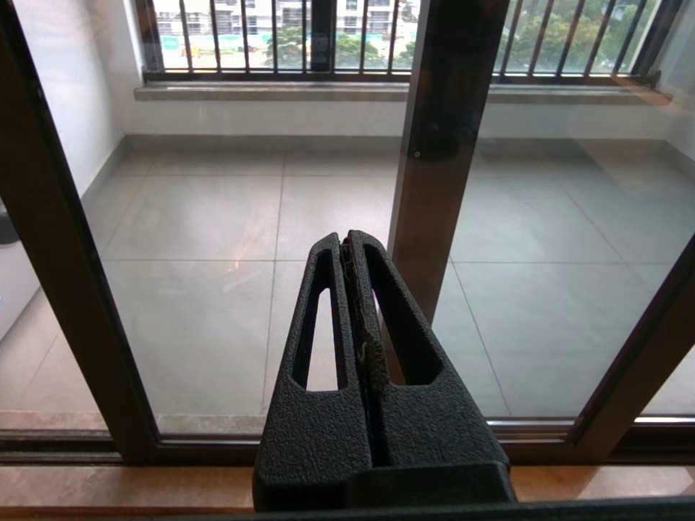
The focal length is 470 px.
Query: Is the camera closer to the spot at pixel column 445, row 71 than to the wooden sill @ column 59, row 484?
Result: Yes.
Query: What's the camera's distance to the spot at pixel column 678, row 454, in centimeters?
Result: Around 110.8 cm.
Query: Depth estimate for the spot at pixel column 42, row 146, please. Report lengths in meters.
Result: Around 0.516 m.
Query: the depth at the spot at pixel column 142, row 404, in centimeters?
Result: Around 86.5 cm.
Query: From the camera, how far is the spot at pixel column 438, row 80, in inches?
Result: Around 19.8 in.
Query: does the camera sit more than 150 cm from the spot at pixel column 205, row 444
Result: No.
